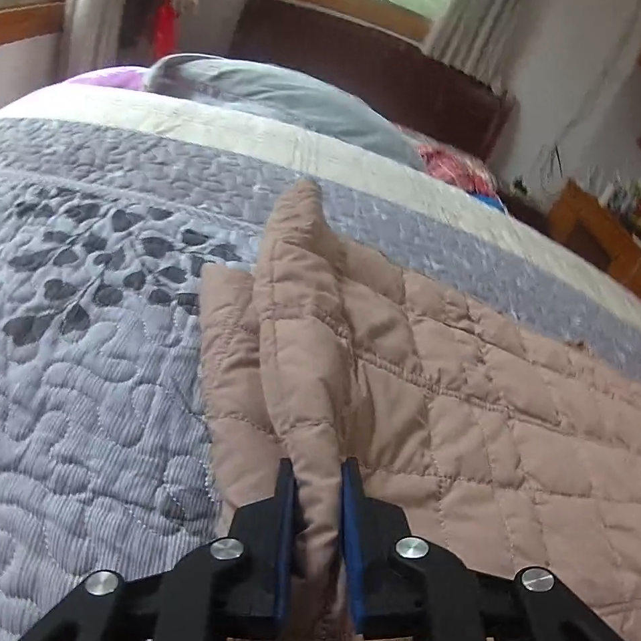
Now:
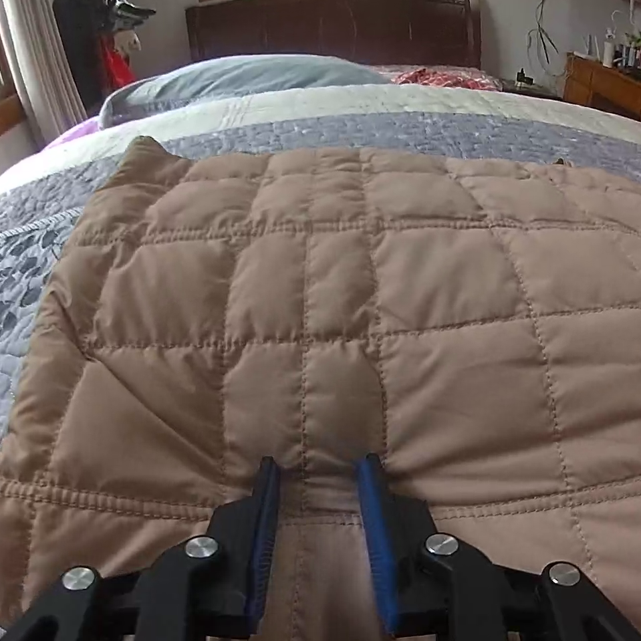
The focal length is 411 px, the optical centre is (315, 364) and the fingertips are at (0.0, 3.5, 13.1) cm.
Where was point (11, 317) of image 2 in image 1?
[81, 312]
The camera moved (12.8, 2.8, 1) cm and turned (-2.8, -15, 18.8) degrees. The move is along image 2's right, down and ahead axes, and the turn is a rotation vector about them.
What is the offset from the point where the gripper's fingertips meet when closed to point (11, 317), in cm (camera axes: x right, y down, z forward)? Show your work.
Same point in image 1: (81, 312)
Lens distortion: too large to triangulate
Estimated depth ≈ 22.3 cm
Right of the camera ≈ -20.7 cm
Down from the camera ≈ -3.2 cm
Offset = (right, down, depth) - fingertips = (-20.7, -3.2, 22.3) - (0.0, 3.5, 13.1) = (-20.7, -6.7, 9.2) cm
Between the fingers? no
